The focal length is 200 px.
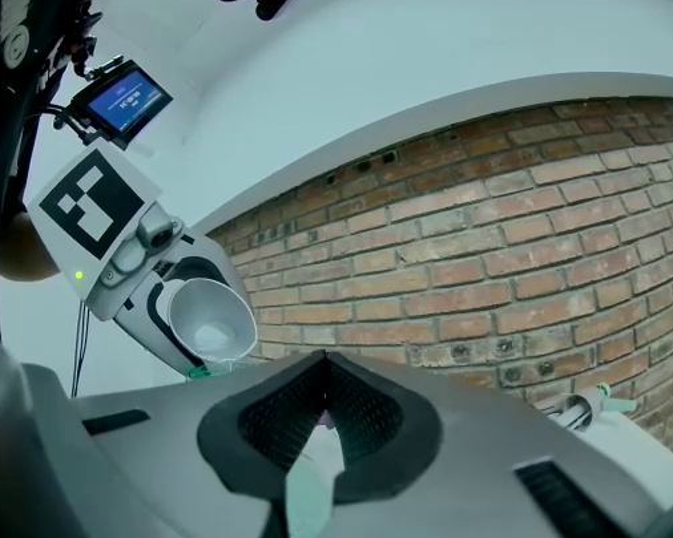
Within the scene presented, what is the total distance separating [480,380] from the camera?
351mm

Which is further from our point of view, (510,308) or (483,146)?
(483,146)

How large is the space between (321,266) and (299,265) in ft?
0.265

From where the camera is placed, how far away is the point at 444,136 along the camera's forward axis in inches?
17.65

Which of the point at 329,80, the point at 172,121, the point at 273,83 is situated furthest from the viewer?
the point at 172,121

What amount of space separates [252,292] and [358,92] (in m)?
0.750

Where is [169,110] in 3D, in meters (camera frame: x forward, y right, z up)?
(1.054, -1.386, 1.296)

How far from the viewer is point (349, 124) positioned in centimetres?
42.8

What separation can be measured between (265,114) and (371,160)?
496 mm

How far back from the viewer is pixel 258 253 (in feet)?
2.402

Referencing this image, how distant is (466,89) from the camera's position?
0.294m

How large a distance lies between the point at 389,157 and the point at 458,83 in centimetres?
26.7

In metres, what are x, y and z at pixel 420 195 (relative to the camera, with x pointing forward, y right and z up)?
(0.470, 0.216, 0.183)

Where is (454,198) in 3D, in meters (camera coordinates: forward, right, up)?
(0.429, 0.286, 0.165)

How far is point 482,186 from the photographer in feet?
1.303

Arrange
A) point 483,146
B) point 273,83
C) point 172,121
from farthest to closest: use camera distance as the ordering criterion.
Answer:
point 172,121 → point 273,83 → point 483,146

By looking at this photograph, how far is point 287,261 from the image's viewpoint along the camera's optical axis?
65.1 centimetres

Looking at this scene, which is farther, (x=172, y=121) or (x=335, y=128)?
(x=172, y=121)

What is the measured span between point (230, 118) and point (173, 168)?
29.95 inches

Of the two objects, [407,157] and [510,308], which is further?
[407,157]

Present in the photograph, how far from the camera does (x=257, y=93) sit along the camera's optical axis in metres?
0.731

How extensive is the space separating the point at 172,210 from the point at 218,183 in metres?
0.596

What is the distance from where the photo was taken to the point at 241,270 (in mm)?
773
